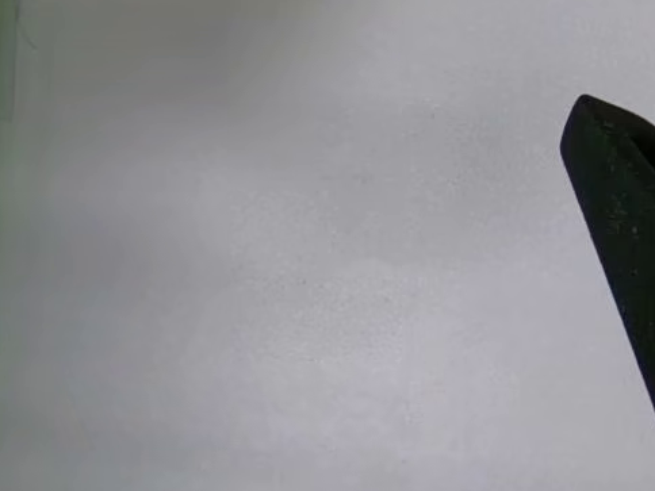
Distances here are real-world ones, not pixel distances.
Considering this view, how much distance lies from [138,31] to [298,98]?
42 millimetres

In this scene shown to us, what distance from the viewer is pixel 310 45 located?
21.3 cm

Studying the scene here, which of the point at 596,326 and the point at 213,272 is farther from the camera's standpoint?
the point at 596,326

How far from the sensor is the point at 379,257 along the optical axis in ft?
0.75

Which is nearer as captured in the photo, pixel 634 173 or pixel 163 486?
pixel 634 173

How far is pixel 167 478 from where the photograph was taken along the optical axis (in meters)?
0.23

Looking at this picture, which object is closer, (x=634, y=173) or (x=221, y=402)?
(x=634, y=173)

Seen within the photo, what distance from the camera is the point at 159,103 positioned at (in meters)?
0.21

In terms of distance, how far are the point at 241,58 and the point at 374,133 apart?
0.123 feet

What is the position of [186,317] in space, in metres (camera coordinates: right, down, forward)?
(-0.036, 0.018, 0.222)

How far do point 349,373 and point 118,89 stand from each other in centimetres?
9.3

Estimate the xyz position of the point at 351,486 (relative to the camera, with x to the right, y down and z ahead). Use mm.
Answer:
(5, 62, 241)

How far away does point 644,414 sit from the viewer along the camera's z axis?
0.25 meters

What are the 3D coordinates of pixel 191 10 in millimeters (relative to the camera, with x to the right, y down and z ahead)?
(-32, -56, 206)

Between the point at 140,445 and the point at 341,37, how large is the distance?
0.12 meters

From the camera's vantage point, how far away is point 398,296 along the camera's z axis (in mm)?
232

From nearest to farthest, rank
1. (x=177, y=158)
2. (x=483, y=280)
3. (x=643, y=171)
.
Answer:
(x=643, y=171)
(x=177, y=158)
(x=483, y=280)

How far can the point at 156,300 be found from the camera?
8.63 inches

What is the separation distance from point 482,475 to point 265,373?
0.209 ft

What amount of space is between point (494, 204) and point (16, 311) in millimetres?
122

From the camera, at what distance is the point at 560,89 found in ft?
0.75

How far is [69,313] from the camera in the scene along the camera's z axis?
0.707 ft

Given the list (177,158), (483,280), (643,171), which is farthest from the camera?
(483,280)
